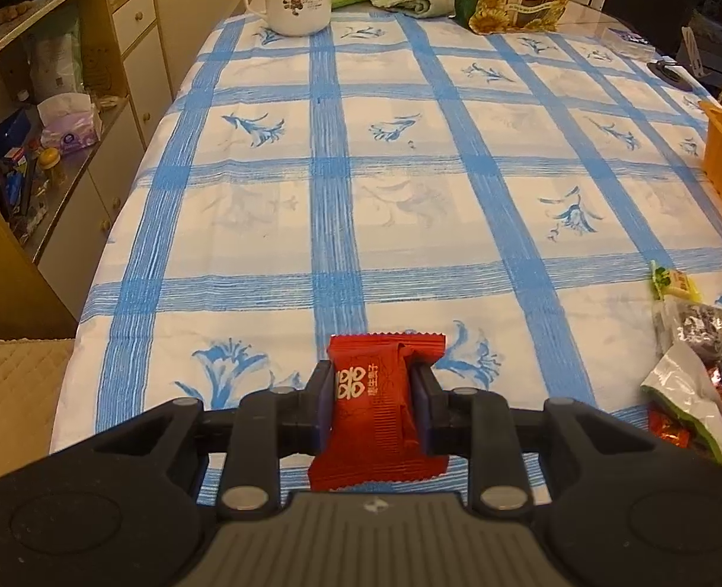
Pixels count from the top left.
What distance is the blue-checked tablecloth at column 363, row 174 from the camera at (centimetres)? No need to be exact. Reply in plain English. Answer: The distance from the camera to the blue-checked tablecloth at column 363, row 174 is 31 cm.
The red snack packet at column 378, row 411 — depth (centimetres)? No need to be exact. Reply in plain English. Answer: The photo places the red snack packet at column 378, row 411 at a depth of 13 cm.
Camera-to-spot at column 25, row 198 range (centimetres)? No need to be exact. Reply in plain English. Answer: The spot at column 25, row 198 sits 61 cm from the camera.
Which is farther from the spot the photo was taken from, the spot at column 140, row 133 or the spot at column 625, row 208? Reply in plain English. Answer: Of the two, the spot at column 140, row 133 and the spot at column 625, row 208, the farther is the spot at column 140, row 133.
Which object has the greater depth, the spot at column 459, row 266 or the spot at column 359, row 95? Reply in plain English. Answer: Between the spot at column 359, row 95 and the spot at column 459, row 266, the one that lies farther from the camera is the spot at column 359, row 95.
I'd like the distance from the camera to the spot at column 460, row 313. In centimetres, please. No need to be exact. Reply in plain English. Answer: The spot at column 460, row 313 appears at a camera distance of 25 cm.
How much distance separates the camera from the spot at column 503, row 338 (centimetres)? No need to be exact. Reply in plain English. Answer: The spot at column 503, row 338 appears at a camera distance of 24 cm.
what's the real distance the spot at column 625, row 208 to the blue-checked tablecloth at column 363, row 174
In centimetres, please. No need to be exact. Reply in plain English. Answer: The straight-line distance between the spot at column 625, row 208 and the blue-checked tablecloth at column 363, row 174 is 21 cm.
